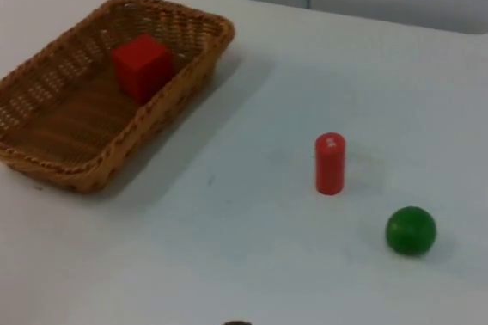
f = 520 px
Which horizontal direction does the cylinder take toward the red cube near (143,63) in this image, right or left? left
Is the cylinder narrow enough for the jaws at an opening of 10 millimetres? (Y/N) N
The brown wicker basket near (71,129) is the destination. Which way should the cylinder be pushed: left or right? left
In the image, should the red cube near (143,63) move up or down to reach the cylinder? down
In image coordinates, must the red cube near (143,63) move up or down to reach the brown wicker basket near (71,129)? down
